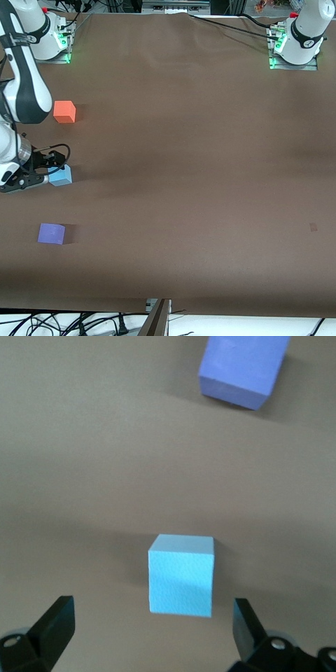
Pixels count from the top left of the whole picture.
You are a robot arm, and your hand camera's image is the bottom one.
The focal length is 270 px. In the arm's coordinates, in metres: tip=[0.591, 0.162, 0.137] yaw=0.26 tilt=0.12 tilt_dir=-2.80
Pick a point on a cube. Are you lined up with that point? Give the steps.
Cube: at (182, 573)
Spot straight below the gripper: (171, 561)
Gap right in the picture ~ 0.010 m
Gap up in the picture ~ -0.011 m
Picture right, in the arm's axes = (cos(yaw), sin(yaw)) = (cos(0.26), sin(0.26)) = (0.966, 0.257)
Picture up, in the arm's axes = (-sin(yaw), cos(yaw)) = (-0.257, 0.966)
Move = gap right * picture right + gap up * picture up = 0.010 * (0.966, 0.257) + (-0.011) * (-0.257, 0.966) = (0.012, -0.008) m
New position = tip + move = (0.591, 0.162) + (0.012, -0.008) = (0.603, 0.154) m
Length of the move = sqrt(0.012**2 + (-0.008)**2) = 0.014 m
Lined up (within 0.02 m)? 0.014 < 0.02, so yes
